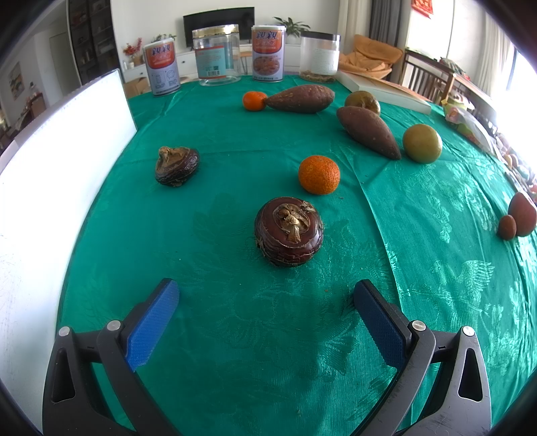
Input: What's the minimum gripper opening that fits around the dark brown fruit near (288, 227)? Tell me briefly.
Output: Roughly 40 millimeters.
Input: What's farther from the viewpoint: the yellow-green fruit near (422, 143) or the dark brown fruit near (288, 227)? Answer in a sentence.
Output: The yellow-green fruit is more distant.
